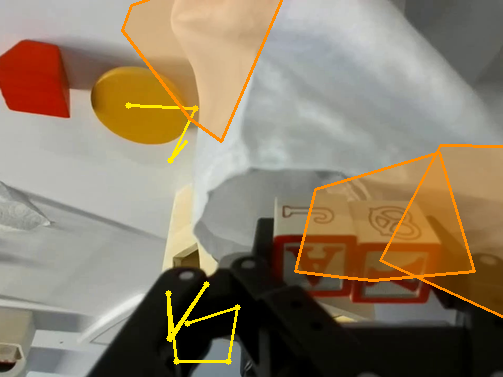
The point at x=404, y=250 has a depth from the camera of 13.3 centimetres.
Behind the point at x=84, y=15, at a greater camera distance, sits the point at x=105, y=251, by 27.4 centimetres.
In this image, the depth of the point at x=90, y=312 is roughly 73.0 centimetres.
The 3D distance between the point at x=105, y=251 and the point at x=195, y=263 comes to 24.1 centimetres.
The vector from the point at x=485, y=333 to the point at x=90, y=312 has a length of 76.3 centimetres.
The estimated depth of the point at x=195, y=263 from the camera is 34.4 centimetres.
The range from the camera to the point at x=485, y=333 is 7.9 centimetres.
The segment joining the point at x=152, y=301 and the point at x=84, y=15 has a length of 22.7 centimetres.
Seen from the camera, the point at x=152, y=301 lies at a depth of 10.4 centimetres.
